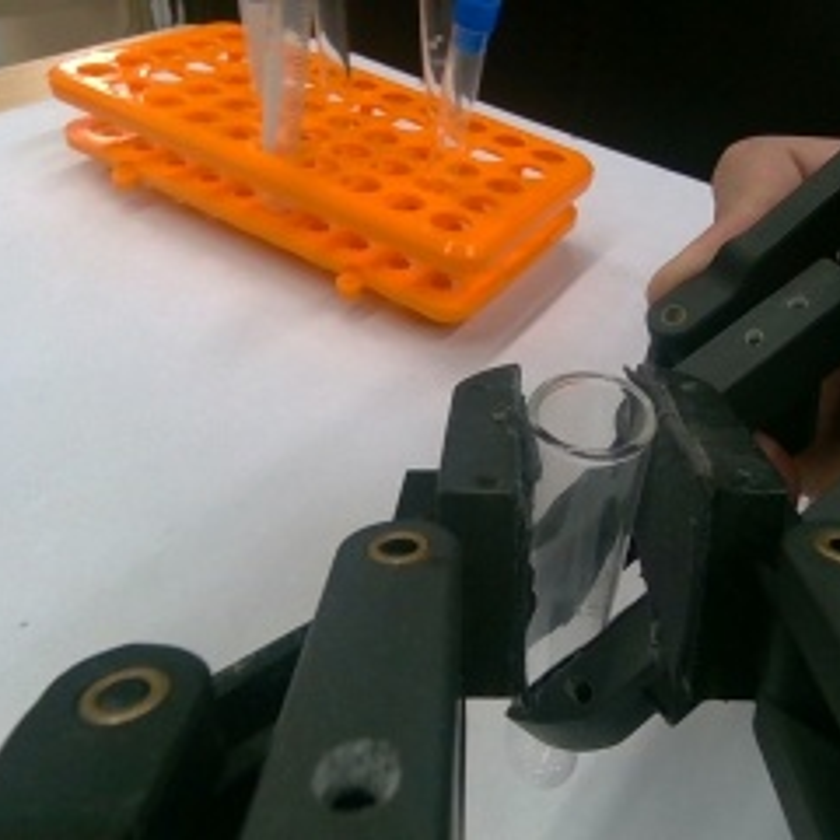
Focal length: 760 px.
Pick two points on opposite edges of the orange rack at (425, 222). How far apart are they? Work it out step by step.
Actual span: about 24.6 cm
Opposite edges: (55, 72), (541, 251)
Span in pixels = sqrt((541 - 55)^2 + (251 - 72)^2) = 518 px
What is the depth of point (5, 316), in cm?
29.9
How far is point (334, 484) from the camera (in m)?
0.261
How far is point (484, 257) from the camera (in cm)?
30.0
